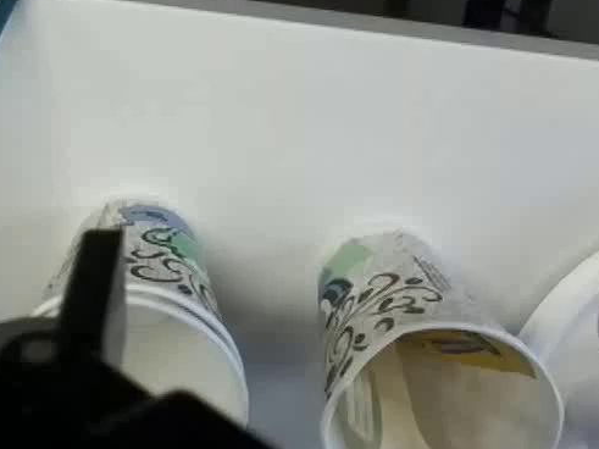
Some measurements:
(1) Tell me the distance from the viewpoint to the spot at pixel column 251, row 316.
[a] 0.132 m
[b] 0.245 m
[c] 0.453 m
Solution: c
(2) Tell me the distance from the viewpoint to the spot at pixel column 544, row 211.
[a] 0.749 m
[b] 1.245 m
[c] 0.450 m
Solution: c
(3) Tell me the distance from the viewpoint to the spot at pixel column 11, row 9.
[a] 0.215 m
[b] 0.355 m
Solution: b
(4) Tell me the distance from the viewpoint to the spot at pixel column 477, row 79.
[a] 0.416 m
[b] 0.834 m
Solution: a
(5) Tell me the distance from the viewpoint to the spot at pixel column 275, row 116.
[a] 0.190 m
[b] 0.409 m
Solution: b
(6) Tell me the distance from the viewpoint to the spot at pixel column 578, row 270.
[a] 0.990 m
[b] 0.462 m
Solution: b
